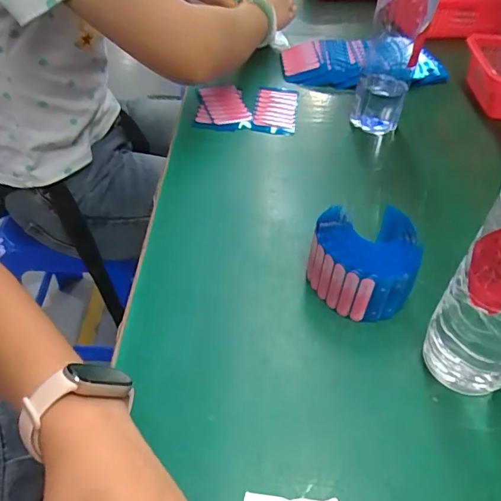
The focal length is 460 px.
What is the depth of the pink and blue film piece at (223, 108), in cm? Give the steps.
Opposite edges: (195, 115), (252, 115)
Physical size ~ 7.6 cm
Apparent size = 252 - 195 = 57 px
Distance from the camera = focal length * physical size / apparent size = 460 * 7.6 / 57 = 61.3 cm
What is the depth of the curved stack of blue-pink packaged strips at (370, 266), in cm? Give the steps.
Opposite edges: (307, 263), (421, 263)
Physical size ~ 9.6 cm
Apparent size = 421 - 307 = 114 px
Distance from the camera = focal length * physical size / apparent size = 460 * 9.6 / 114 = 38.7 cm
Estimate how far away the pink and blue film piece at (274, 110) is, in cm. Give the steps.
Opposite edges: (253, 110), (296, 110)
Physical size ~ 5.9 cm
Apparent size = 296 - 253 = 43 px
Distance from the camera = focal length * physical size / apparent size = 460 * 5.9 / 43 = 63.1 cm
